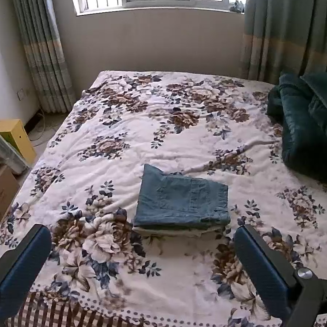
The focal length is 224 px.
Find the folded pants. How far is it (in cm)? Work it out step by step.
Position in the image: (182, 204)
Endpoints: (139, 194), (228, 210)
Size in pixels = sqrt((228 - 139)**2 + (210 - 194)**2) = 90 px
Real size ~ 31.7 cm
Depth = focal length * real size / size in pixels = 224 * 31.7 / 90 = 78.9 cm
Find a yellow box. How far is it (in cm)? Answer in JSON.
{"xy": [16, 135], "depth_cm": 168.4}
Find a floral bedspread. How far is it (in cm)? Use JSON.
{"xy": [176, 131], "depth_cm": 119.2}
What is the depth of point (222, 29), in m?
1.610
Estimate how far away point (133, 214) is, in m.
0.804
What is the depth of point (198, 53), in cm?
181.2
